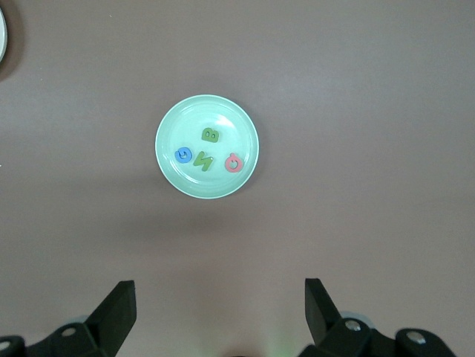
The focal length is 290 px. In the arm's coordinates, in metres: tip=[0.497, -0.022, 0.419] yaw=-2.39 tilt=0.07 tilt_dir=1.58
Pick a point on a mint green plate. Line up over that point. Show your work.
Mint green plate: at (206, 141)
Going straight down, the gripper lands at: (241, 174)
Offset right in the image ≈ -0.069 m
Offset up in the image ≈ 0.065 m
Image right, in the arm's axes = (cos(yaw), sin(yaw)) = (cos(-2.39), sin(-2.39)) = (-0.731, -0.683)
Image up, in the arm's axes = (-sin(yaw), cos(yaw)) = (0.683, -0.731)
Move = offset right · image right + offset up · image up = -0.069 · (-0.731, -0.683) + 0.065 · (0.683, -0.731) = (0.095, 0.000) m
New position = tip + move = (0.497, -0.022) + (0.095, 0.000) = (0.592, -0.022) m
Length of the move = √(0.095² + 0.000²) = 0.095 m
Lined up to begin with (within 0.02 m)? 0.095 ≥ 0.02, so no
